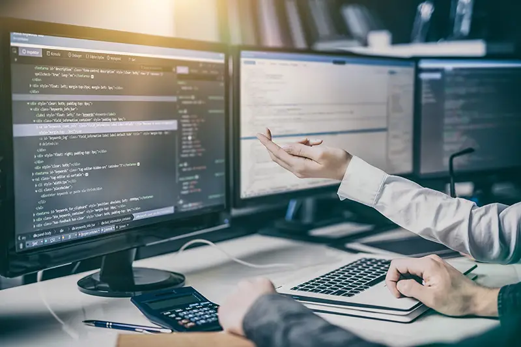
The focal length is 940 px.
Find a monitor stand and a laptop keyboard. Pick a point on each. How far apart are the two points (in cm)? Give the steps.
Monitor stand: at (127, 277), depth ≈ 187.2 cm
Laptop keyboard: at (348, 278), depth ≈ 182.8 cm
Offset across the image ≈ 43.8 cm
Depth offset = 187.2 − 182.8 = 4.4 cm
Total distance = √(offset across the image² + depth offset²) = √(43.8² + 4.4²) = 44.0 cm
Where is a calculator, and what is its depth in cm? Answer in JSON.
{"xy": [179, 310], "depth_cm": 165.5}
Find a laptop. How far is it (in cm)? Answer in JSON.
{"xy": [359, 288], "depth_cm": 177.0}
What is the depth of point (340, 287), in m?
1.77
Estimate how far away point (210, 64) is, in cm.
196.9
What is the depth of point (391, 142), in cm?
250.4
